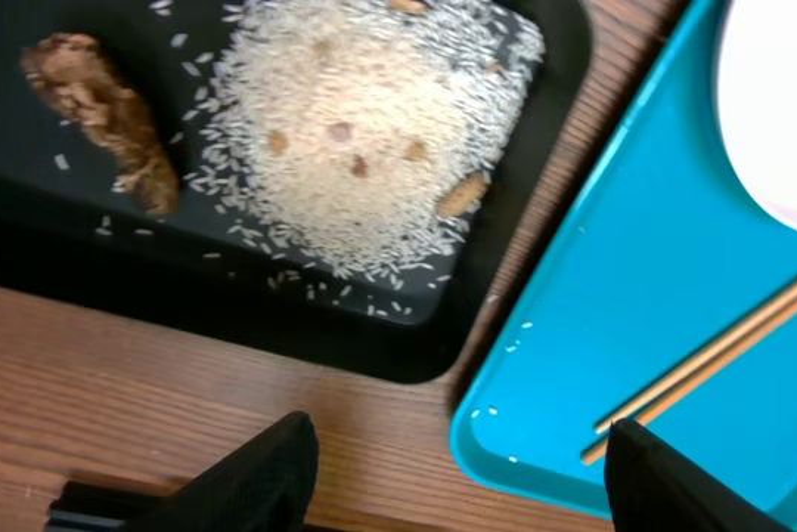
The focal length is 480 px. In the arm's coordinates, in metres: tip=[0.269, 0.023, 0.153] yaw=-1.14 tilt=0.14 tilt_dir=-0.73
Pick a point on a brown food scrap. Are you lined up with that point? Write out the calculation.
Brown food scrap: at (73, 76)
Where the gripper would land: (422, 212)
Offset right in the picture: about -0.132 m
Offset up in the picture: about 0.063 m
Picture right, in the arm's axes = (cos(yaw), sin(yaw)) = (cos(-1.14), sin(-1.14)) = (0.418, -0.909)
Picture up, in the arm's axes = (-sin(yaw), cos(yaw)) = (0.909, 0.418)
Move = offset right * picture right + offset up * picture up = -0.132 * (0.418, -0.909) + 0.063 * (0.909, 0.418) = (0.002, 0.146) m
Target = tip + move = (0.269, 0.023) + (0.002, 0.146) = (0.271, 0.169) m
Length of the move = sqrt(0.002^2 + 0.146^2) = 0.146 m
Lined up (within 0.02 m)? 0.146 >= 0.02, so no
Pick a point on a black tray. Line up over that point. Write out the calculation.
Black tray: at (123, 278)
Where the gripper would land: (422, 212)
Offset right in the picture: about -0.143 m
Offset up in the picture: about -0.027 m
Picture right, in the arm's axes = (cos(yaw), sin(yaw)) = (cos(-1.14), sin(-1.14)) = (0.418, -0.909)
Picture up, in the arm's axes = (-sin(yaw), cos(yaw)) = (0.909, 0.418)
Move = offset right * picture right + offset up * picture up = -0.143 * (0.418, -0.909) + (-0.027) * (0.909, 0.418) = (-0.084, 0.119) m
Target = tip + move = (0.269, 0.023) + (-0.084, 0.119) = (0.185, 0.142) m
Length of the move = sqrt((-0.084)^2 + 0.119^2) = 0.146 m
Lined up before moving (within 0.02 m)? 0.146 >= 0.02, so no
